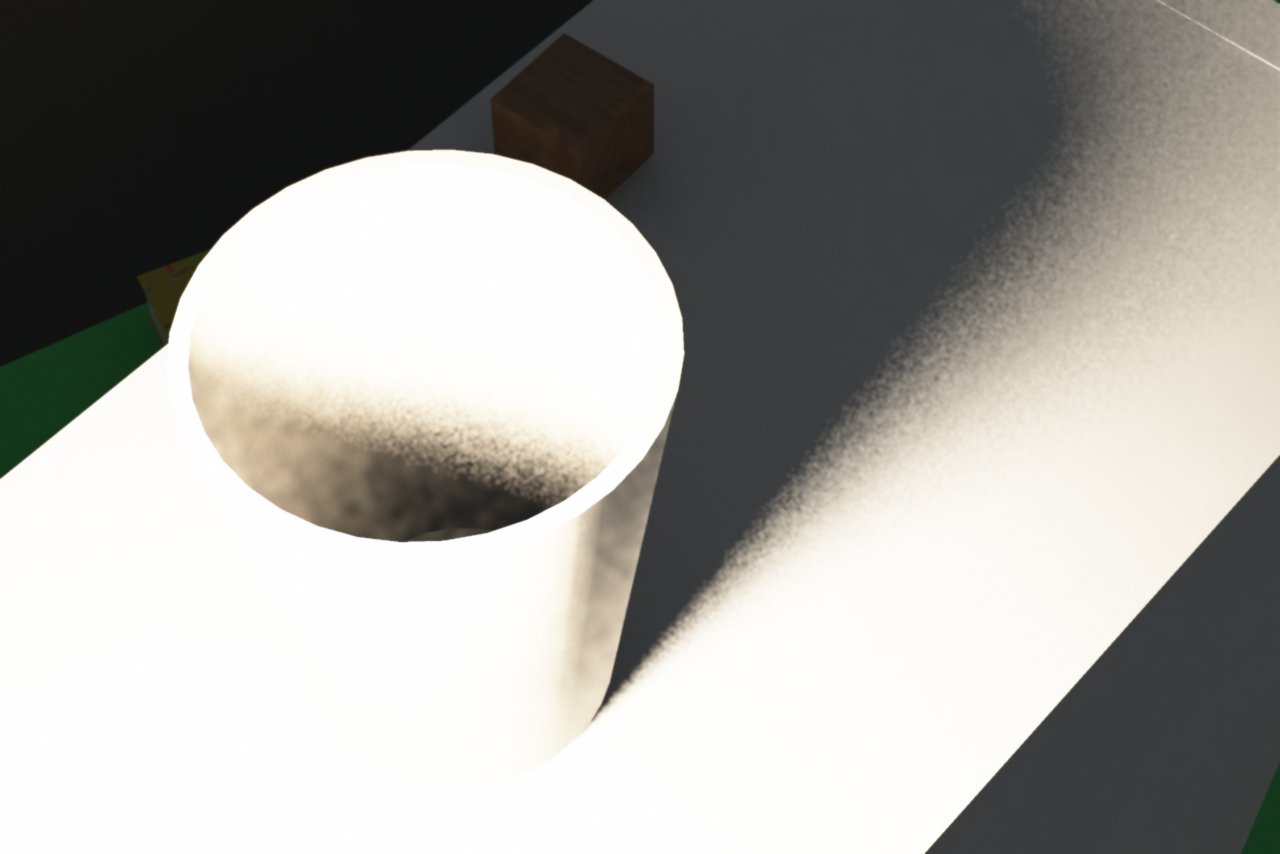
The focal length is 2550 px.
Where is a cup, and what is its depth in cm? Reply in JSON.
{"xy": [436, 423], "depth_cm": 44.2}
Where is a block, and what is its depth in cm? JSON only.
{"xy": [576, 117], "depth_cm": 49.5}
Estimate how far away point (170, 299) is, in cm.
120.4
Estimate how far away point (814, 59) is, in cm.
53.5
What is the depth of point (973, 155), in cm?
51.9
